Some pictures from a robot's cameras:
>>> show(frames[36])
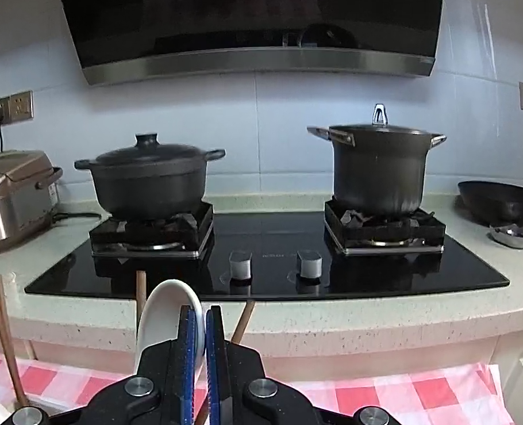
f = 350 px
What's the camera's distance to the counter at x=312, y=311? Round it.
Depth: 44 cm.
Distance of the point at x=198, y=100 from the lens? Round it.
Its depth is about 91 cm.
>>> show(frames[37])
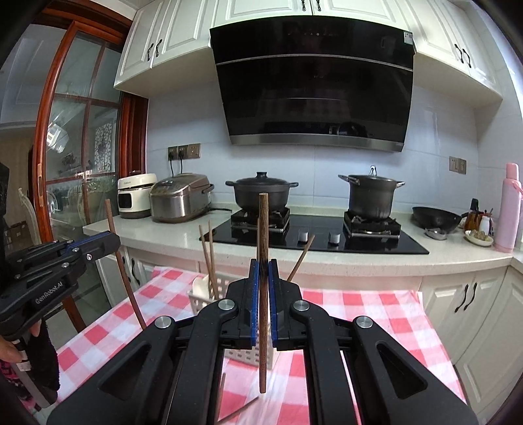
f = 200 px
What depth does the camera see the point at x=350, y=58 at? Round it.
It's 59 cm away.
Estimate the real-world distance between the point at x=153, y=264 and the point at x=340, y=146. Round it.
Best guess: 105 cm.
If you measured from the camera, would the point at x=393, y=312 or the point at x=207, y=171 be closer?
The point at x=393, y=312 is closest.
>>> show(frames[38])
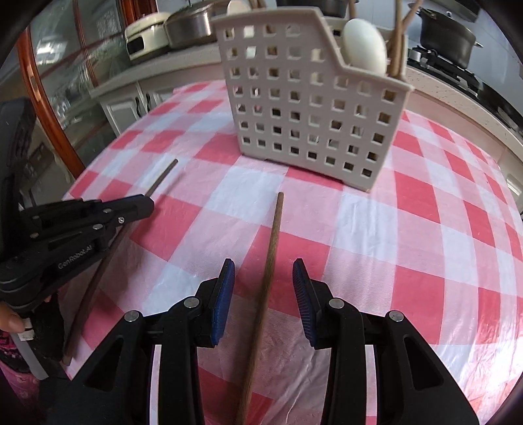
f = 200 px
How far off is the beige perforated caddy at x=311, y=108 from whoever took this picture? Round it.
The beige perforated caddy at x=311, y=108 sits about 13 cm away.
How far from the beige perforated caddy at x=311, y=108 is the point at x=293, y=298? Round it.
Roughly 14 cm in a straight line.
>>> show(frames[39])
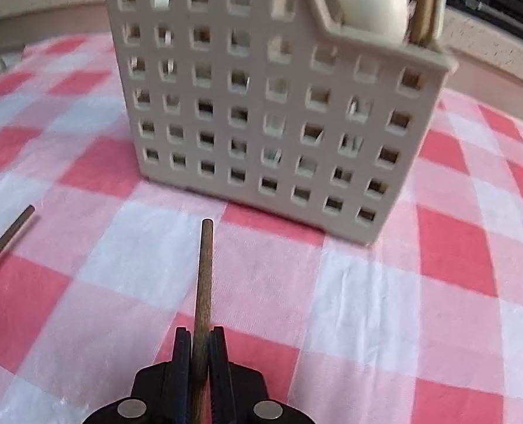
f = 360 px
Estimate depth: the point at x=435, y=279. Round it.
Its depth is about 18 cm.
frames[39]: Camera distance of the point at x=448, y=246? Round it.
20 cm.
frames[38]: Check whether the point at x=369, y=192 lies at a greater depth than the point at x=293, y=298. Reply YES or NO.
YES.
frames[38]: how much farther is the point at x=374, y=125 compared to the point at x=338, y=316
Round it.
Around 5 cm deeper.
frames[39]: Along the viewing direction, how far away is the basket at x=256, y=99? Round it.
Roughly 15 cm from the viewpoint.
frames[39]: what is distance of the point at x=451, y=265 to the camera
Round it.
Roughly 19 cm.
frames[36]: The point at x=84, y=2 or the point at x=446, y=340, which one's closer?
The point at x=446, y=340 sits closer.
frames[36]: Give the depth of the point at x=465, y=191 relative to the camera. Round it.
Roughly 86 cm from the viewpoint.
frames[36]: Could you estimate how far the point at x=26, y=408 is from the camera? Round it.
It's about 6 cm away.
